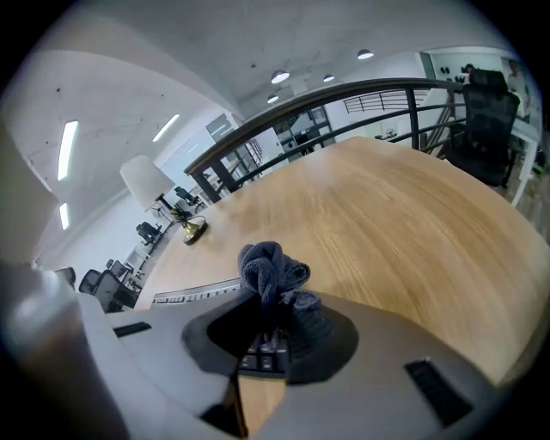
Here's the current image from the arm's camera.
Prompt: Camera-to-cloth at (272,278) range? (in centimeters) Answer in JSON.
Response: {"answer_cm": 9}

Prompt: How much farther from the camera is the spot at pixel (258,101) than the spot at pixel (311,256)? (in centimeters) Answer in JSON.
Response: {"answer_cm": 430}

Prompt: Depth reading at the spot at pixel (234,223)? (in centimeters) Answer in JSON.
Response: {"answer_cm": 40}

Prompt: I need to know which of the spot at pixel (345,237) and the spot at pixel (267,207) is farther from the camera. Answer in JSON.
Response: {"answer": "spot at pixel (267,207)"}

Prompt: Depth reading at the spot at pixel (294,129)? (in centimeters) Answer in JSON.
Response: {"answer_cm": 567}

